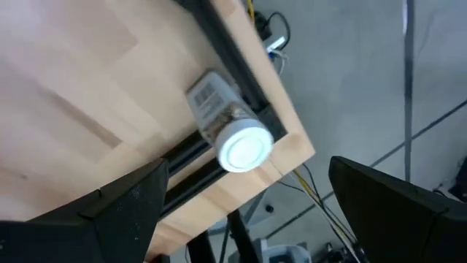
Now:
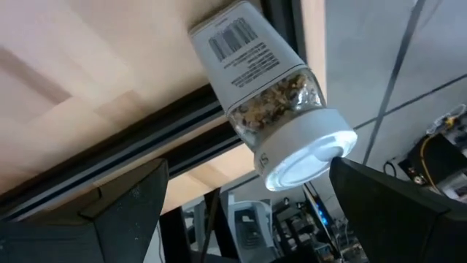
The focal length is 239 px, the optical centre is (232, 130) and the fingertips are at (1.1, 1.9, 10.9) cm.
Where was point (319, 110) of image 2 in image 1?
[241, 119]
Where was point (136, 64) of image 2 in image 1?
[158, 117]
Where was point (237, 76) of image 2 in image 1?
[205, 113]
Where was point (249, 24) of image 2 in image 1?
[212, 84]
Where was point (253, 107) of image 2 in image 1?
[212, 126]
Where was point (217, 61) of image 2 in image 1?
[197, 107]
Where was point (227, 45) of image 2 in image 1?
[202, 98]
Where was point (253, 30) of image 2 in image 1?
[213, 87]
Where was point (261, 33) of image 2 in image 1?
[217, 88]
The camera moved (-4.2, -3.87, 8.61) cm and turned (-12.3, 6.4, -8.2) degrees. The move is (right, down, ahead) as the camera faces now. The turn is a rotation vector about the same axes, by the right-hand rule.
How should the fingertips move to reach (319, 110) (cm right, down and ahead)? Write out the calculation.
Match in image 1: (241, 119)
Lens distortion: small
Without the rotation = (241, 119) rotated by (12.3, -6.4, 8.2) degrees = (219, 66)
Parallax in x = 219 - 319 = -100 px
Pixels from centre = 219 - 232 = -13 px
Depth = (focal length * move right - pixels from centre * move ahead) / parallax = (239 * (-4.2) - (-13) * 8.61) / (-100) = (-1003.8 - (-111.93)) / (-100) = -891.87 / (-100) = 8.9 cm
Right of the camera = (x - centre x) * depth / focal length = (319 - 232) * 8.9 / 239 = 3.2 cm
Down from the camera = (y - centre y) * depth / focal length = (110 - 130) * 8.9 / 239 = -0.7 cm
Offset = (right, down, depth) - fingertips = (3.2, -0.7, 8.9) - (1.1, 1.9, 10.9) = (2.1, -2.6, -2.0) cm
Between the fingers? no
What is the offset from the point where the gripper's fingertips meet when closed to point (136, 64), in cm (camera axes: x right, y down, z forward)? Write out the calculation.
Match in image 1: (158, 117)
Lens distortion: small
Without the rotation = (158, 117) rotated by (12.3, -6.4, 8.2) degrees = (130, 49)
Parallax in y = 49 - 64 = -15 px
Pixels from centre = 49 - 130 = -81 px
Depth = (focal length * move down - pixels from centre * move ahead) / parallax = (239 * (-3.87) - (-81) * 8.61) / (-15) = (-924.93 - (-697.41)) / (-15) = -227.52 / (-15) = 15.2 cm
Right of the camera = (x - centre x) * depth / focal length = (136 - 232) * 15.2 / 239 = -6.1 cm
Down from the camera = (y - centre y) * depth / focal length = (64 - 130) * 15.2 / 239 = -4.2 cm
Offset = (right, down, depth) - fingertips = (-6.1, -4.2, 15.2) - (1.1, 1.9, 10.9) = (-7.2, -6.1, 4.3) cm
Between the fingers? no
